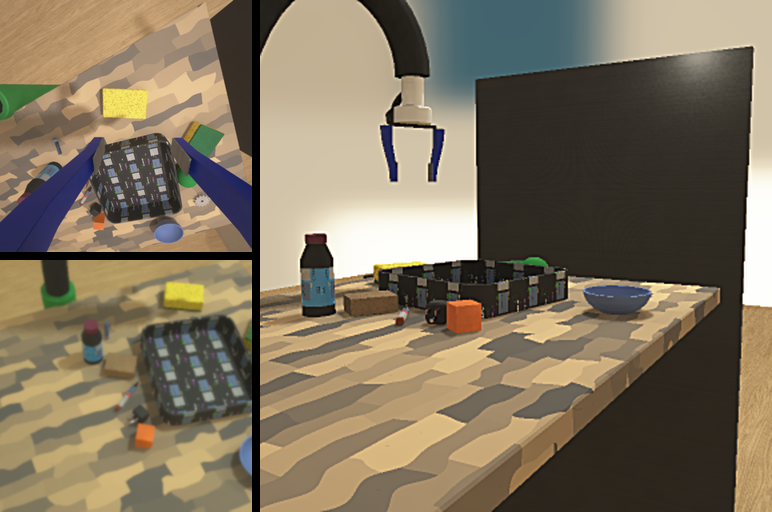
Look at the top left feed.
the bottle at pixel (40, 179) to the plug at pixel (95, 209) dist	0.20 m.
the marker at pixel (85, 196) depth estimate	0.39 m.
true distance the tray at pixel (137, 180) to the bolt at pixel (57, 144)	0.26 m.
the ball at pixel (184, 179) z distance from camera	0.31 m.
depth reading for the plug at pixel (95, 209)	0.39 m.
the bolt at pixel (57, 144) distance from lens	0.33 m.
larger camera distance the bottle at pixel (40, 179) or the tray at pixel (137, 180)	The tray.
